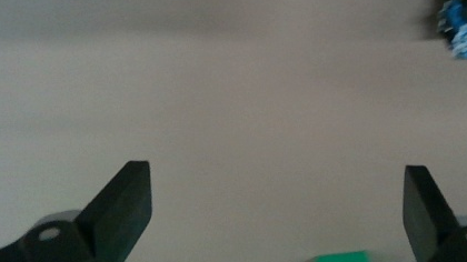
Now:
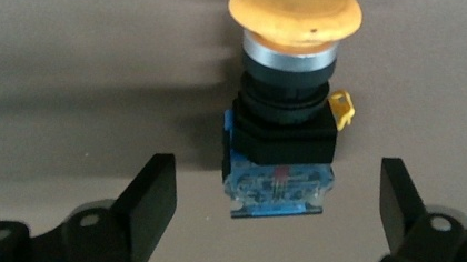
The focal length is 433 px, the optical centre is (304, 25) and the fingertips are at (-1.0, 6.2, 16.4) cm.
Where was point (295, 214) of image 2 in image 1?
out of view
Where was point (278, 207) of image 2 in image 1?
out of view
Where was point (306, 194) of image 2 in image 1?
out of view
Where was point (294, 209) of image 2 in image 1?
out of view
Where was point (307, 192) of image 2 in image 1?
out of view
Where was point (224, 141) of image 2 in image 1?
[445, 20]
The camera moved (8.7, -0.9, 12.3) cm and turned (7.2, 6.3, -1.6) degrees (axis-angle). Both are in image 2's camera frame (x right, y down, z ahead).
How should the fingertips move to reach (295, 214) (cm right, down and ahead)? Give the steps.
Match in image 1: out of view, so can't triangulate
Depth by eye ≈ 14.8 cm
Right of the camera = (x − centre x) × depth ÷ focal length = (295 − 304) × 14.8 ÷ 433 = -0.3 cm
Down from the camera = (y − centre y) × depth ÷ focal length = (214 − 25) × 14.8 ÷ 433 = 6.5 cm
From the fingertips = (right, down, depth) − fingertips = (-0.3, 6.5, 14.8) − (-1.0, 6.2, 16.4) = (0.7, 0.3, -1.6) cm
If I closed now, would that point be between the fingertips? yes
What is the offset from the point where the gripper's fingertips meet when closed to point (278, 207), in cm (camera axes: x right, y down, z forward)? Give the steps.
Match in image 1: out of view, so can't triangulate
Depth by eye ≈ 14.5 cm
Right of the camera = (x − centre x) × depth ÷ focal length = (278 − 304) × 14.5 ÷ 433 = -0.9 cm
Down from the camera = (y − centre y) × depth ÷ focal length = (207 − 25) × 14.5 ÷ 433 = 6.1 cm
From the fingertips = (right, down, depth) − fingertips = (-0.9, 6.1, 14.5) − (-1.0, 6.2, 16.4) = (0.1, -0.1, -1.9) cm
If I closed now, would that point be between the fingertips? yes
